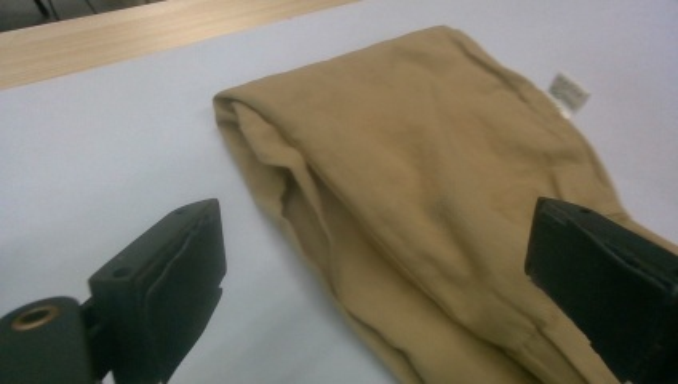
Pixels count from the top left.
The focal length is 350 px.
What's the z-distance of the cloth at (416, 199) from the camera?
15.9 centimetres.
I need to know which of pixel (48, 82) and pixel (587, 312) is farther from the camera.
Pixel (48, 82).
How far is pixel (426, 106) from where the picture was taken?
19.8 centimetres.
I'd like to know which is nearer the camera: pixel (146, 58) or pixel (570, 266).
Pixel (570, 266).
